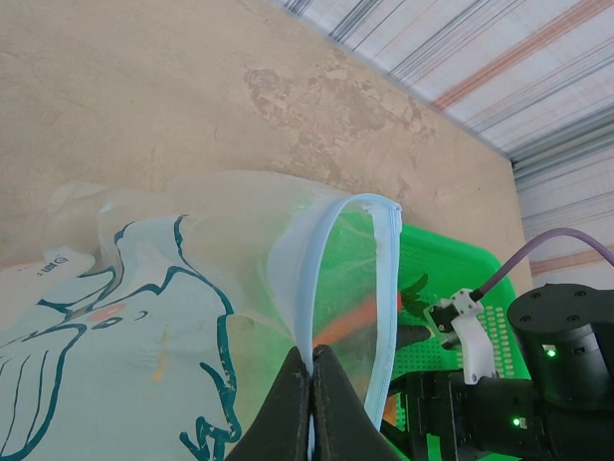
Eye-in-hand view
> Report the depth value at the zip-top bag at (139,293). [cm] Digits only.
29.7
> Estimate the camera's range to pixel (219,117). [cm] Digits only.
43.3
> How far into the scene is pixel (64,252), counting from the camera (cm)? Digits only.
30.1
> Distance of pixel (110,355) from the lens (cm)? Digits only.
27.5
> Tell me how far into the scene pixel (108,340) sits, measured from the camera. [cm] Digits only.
27.8
